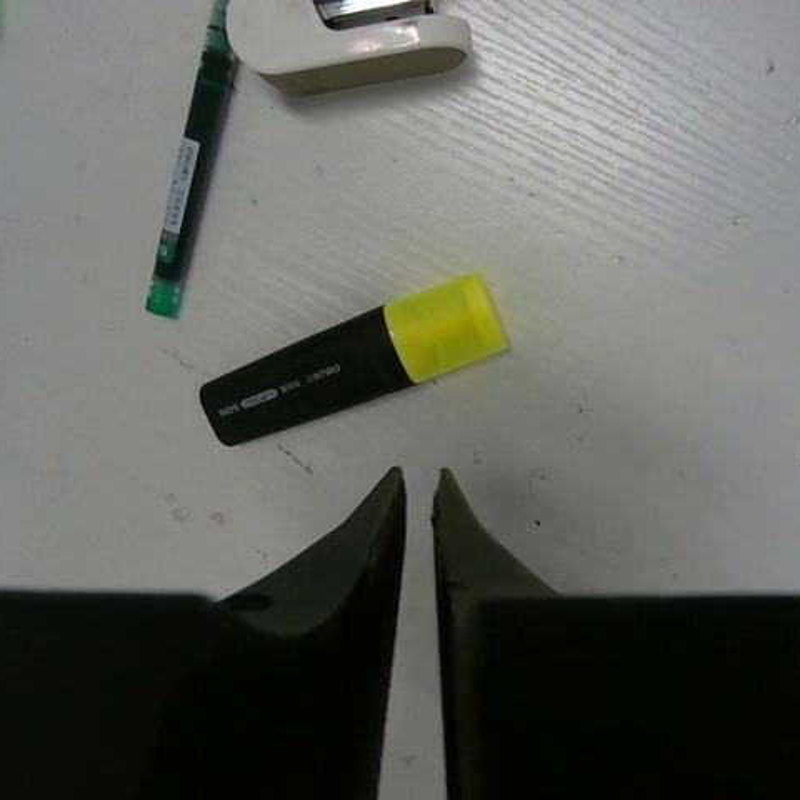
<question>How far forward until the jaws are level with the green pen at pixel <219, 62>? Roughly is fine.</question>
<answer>129 mm</answer>
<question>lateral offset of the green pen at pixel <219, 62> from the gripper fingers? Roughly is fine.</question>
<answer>Left 66 mm</answer>
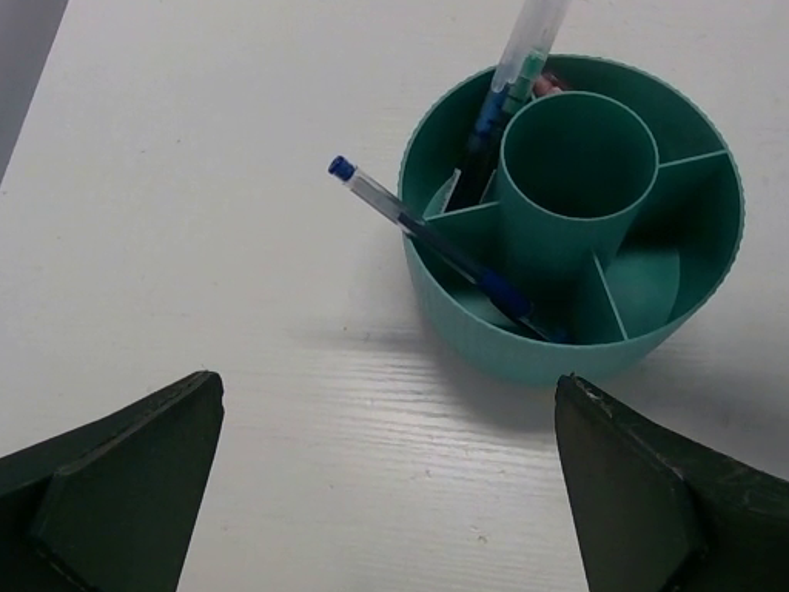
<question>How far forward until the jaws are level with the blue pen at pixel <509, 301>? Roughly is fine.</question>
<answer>99 mm</answer>
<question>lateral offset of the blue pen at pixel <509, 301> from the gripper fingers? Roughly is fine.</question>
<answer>Right 51 mm</answer>
